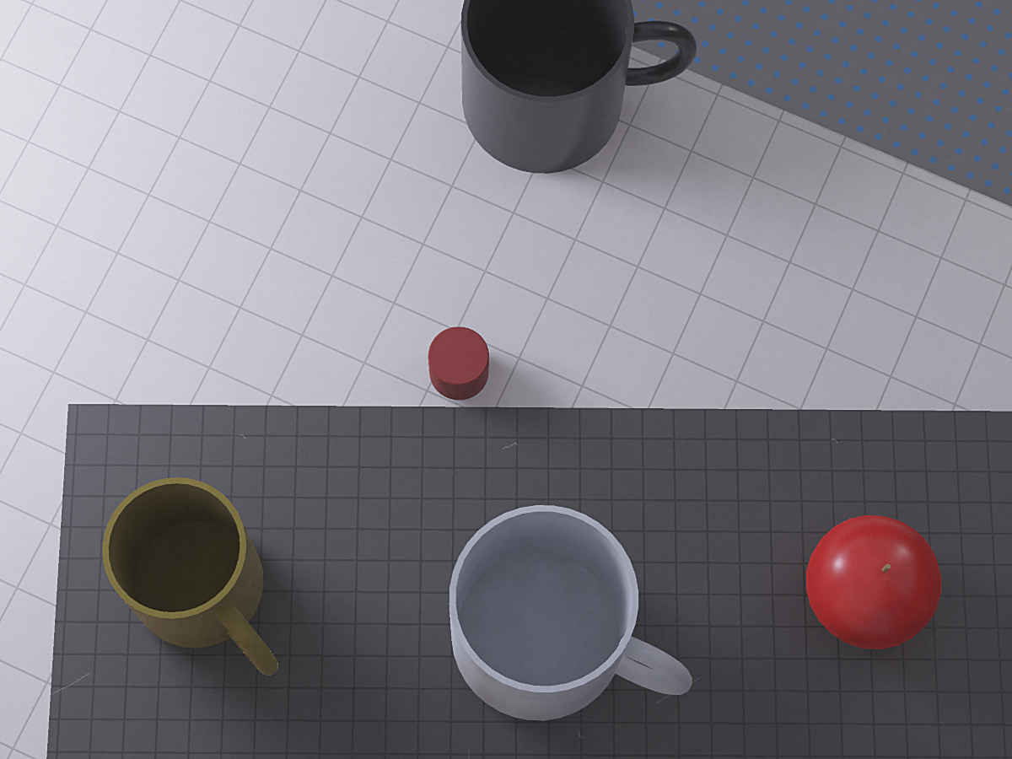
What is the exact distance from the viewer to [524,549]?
3.746 feet

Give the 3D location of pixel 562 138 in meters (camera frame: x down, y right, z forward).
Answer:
(-0.128, 0.030, 1.172)

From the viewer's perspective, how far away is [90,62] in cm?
123.3

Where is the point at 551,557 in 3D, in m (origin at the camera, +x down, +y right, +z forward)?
(0.094, 0.024, 1.155)

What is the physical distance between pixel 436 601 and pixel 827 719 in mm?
212

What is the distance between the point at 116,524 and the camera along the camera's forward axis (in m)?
1.074

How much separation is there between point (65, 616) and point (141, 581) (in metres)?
0.043

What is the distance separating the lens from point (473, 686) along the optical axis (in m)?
1.123

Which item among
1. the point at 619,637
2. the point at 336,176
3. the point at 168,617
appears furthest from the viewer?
the point at 336,176

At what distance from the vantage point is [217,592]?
114.7cm

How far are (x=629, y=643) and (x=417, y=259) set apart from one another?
26.6 cm

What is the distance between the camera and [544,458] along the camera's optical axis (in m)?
1.174

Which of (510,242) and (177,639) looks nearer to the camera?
(177,639)

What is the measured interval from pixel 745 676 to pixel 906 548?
4.36 inches

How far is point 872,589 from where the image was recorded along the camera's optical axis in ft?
3.589

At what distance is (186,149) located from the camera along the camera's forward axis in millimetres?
1220

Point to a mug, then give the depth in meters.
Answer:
(553, 67), 1.232 meters
